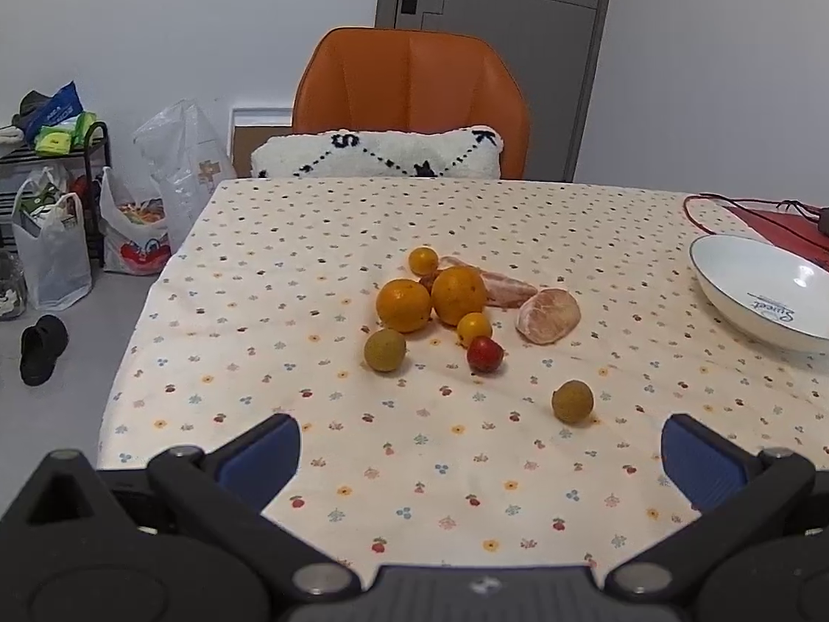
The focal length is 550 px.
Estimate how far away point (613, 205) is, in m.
0.705
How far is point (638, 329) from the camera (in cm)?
44.1
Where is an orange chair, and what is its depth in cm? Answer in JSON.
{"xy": [410, 92], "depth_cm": 106.3}
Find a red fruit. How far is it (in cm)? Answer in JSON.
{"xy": [485, 355], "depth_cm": 35.5}
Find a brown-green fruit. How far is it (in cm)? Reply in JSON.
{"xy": [384, 350], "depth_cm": 34.0}
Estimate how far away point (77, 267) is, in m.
1.432
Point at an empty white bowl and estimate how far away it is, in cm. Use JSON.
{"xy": [782, 302], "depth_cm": 51.7}
